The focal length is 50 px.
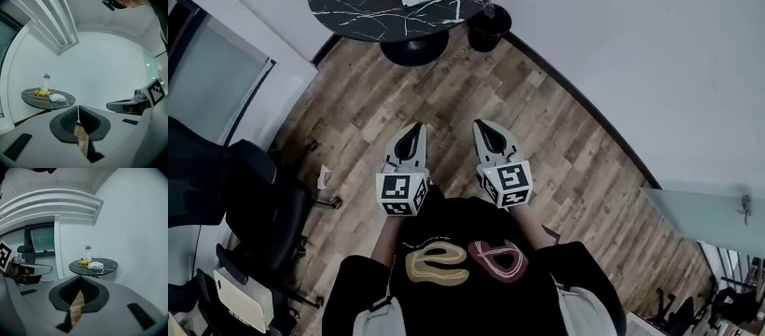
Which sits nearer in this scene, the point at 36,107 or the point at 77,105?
the point at 36,107

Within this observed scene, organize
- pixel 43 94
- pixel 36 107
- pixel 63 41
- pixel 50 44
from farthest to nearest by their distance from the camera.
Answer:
pixel 63 41
pixel 50 44
pixel 43 94
pixel 36 107

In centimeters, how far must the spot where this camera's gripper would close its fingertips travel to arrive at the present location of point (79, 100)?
93.6

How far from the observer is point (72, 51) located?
1.074 m

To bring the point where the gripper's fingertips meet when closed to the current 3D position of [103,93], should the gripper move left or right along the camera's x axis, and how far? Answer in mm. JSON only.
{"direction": "right", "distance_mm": 393}

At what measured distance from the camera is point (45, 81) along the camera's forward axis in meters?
0.681

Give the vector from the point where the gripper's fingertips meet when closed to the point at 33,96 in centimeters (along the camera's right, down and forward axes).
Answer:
(-55.4, 10.2, 27.7)

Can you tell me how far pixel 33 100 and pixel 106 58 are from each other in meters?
1.353

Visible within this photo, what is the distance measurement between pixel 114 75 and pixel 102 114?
105.1 cm

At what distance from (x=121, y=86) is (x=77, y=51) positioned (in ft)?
4.060

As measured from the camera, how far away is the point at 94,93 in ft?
3.157

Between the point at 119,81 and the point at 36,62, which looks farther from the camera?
the point at 119,81

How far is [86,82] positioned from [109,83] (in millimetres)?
454

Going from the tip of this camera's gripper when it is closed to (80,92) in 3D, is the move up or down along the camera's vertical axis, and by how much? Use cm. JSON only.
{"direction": "down", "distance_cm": 12.8}

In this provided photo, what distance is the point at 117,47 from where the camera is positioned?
0.910 metres

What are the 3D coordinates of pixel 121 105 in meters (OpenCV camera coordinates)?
(0.110, 0.061, 0.122)

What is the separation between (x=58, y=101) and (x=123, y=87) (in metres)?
1.164

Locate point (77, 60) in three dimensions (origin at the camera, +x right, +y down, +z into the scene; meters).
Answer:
(-0.137, -0.540, 1.043)

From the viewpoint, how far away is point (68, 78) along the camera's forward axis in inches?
41.50

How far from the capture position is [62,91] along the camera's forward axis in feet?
3.432

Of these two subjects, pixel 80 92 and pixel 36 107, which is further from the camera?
pixel 80 92

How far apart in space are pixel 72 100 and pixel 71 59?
903mm

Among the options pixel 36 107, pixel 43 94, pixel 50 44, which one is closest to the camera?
pixel 36 107

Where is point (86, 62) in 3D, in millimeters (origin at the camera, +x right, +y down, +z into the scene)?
(58, -460, 1010)

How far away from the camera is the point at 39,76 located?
2.390 feet

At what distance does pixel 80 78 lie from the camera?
3.329ft

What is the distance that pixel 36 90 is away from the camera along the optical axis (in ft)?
1.519
